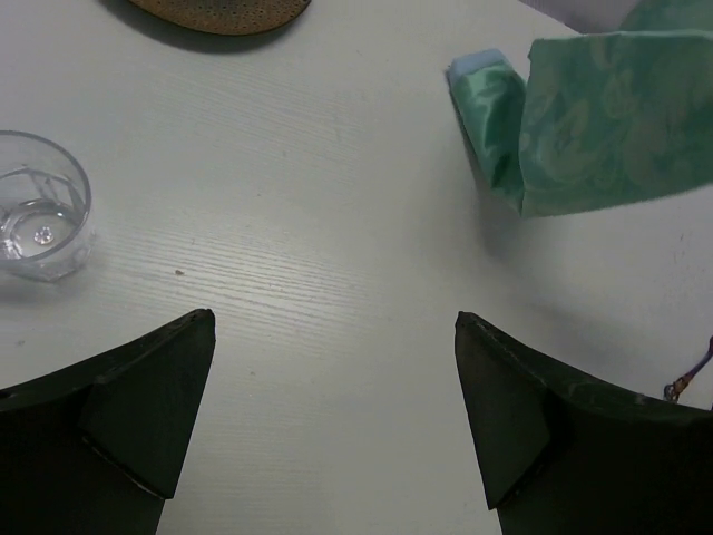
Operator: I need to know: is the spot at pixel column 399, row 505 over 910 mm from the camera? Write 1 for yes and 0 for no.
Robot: 0
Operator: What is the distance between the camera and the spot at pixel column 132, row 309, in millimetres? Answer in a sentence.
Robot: The camera is separated from the spot at pixel column 132, row 309 by 344 mm.
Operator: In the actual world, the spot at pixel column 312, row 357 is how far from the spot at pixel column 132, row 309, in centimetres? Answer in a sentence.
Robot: Measured in 3D, the distance from the spot at pixel column 312, row 357 to the spot at pixel column 132, row 309 is 15.4 cm.
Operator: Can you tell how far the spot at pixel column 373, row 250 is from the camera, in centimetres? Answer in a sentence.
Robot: The spot at pixel column 373, row 250 sits 43.6 cm from the camera.
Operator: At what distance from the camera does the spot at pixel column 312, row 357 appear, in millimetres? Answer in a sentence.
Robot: Relative to the camera, the spot at pixel column 312, row 357 sits at a depth of 391 mm.
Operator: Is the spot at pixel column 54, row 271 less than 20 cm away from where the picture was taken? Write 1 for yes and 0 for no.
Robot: 0
